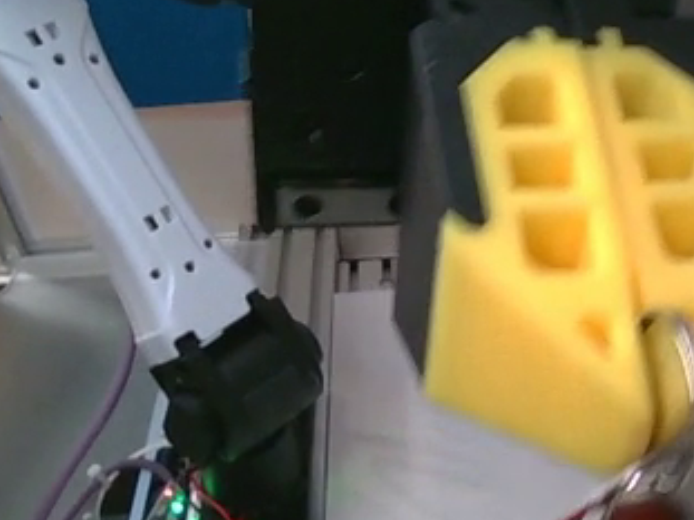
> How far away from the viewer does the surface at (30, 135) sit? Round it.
0.46 m
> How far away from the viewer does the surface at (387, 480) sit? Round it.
0.58 m
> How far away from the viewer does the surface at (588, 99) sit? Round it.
0.13 m
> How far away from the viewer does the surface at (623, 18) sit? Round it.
0.14 m
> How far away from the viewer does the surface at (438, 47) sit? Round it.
0.14 m
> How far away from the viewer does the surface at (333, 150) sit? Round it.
0.17 m
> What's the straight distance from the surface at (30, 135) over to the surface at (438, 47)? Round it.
0.37 m
